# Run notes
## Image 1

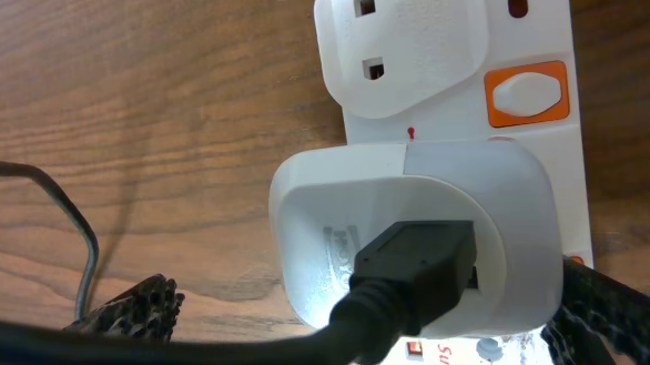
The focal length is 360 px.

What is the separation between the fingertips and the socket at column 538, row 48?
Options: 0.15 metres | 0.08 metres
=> 0.08 metres
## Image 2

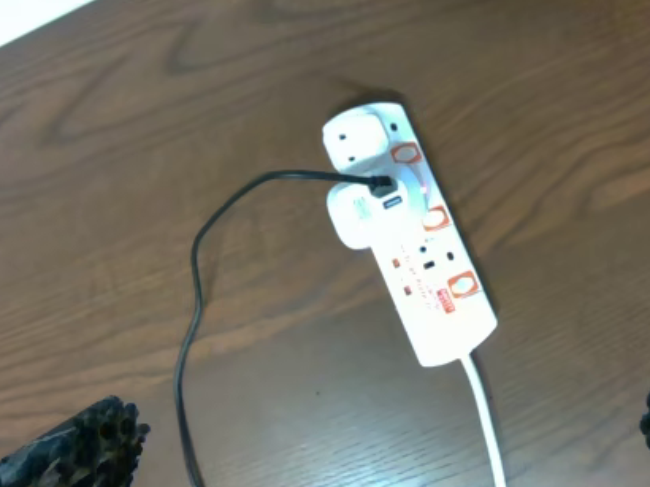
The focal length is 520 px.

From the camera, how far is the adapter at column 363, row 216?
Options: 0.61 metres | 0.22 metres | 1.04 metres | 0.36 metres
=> 0.36 metres
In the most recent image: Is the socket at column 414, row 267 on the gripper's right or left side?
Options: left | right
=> right
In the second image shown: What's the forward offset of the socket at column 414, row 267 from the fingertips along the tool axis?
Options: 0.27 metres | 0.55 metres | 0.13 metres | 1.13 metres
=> 0.27 metres
